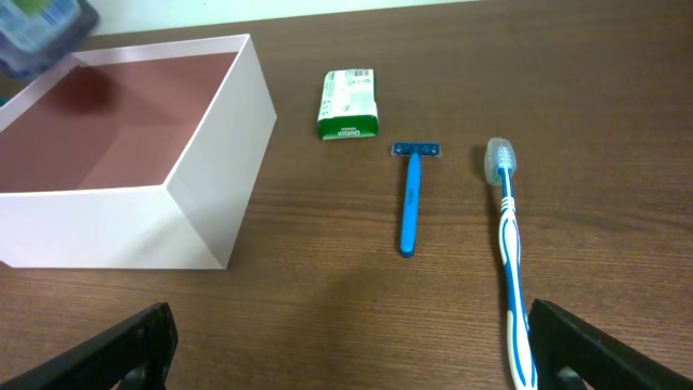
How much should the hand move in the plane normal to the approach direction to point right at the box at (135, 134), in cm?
24.1 centimetres to the left, 3.4 centimetres down.
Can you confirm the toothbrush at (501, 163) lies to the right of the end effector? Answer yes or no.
Yes.
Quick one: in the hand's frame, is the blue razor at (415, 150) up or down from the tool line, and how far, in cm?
2.3 centimetres down.
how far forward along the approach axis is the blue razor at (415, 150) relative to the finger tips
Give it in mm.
227 millimetres.
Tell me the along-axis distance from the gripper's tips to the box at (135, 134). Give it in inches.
12.6 inches.
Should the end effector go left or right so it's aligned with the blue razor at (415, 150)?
Right.
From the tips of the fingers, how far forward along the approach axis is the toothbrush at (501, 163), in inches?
7.2 inches.
